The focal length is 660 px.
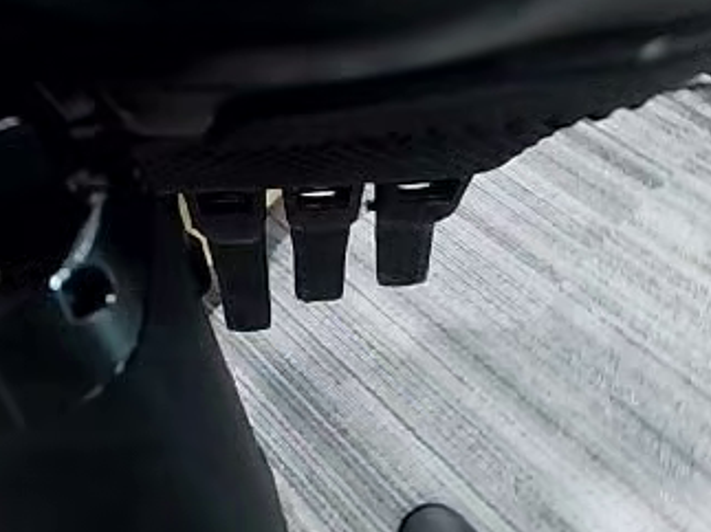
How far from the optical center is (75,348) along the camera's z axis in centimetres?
5.9

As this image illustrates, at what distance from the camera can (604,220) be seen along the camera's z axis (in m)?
0.674

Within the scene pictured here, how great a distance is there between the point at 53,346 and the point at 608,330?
24.87 inches

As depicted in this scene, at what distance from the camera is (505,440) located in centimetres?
60.6

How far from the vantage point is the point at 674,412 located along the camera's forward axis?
0.605 metres

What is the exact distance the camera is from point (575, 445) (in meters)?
0.601

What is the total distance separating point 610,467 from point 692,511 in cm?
6.6

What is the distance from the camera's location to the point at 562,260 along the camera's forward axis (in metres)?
0.664

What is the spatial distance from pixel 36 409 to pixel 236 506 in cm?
2.8

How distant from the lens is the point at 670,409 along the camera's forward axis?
23.84 inches

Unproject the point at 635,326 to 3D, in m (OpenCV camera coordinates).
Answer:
(0.241, 0.056, 0.634)

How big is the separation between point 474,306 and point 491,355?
4.9 cm

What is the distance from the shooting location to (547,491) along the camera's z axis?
0.588 metres

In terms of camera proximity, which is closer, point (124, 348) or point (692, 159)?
point (124, 348)

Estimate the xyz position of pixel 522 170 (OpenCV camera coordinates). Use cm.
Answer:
(15.8, -9.0, 70.1)

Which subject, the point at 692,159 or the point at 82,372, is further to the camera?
the point at 692,159

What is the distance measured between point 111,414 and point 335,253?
97 millimetres

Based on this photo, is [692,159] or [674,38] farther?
[692,159]

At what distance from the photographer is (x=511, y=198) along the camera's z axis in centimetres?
69.2

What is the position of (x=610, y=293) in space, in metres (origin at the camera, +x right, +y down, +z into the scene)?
(0.224, 0.028, 0.648)
